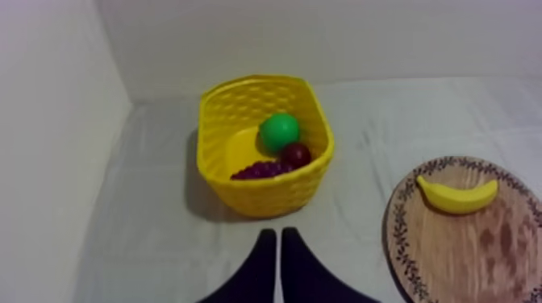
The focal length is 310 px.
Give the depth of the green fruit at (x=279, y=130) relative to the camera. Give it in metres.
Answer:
The camera is 0.520 metres from the green fruit at (x=279, y=130).
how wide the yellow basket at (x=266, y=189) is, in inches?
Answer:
Looks like 7.5 inches.
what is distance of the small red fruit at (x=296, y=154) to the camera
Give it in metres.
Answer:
Somewhere near 0.499 metres.
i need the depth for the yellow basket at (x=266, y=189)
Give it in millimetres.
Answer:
Around 383 millimetres.
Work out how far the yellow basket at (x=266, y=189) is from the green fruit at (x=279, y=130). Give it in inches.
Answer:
My estimate is 6.4 inches.
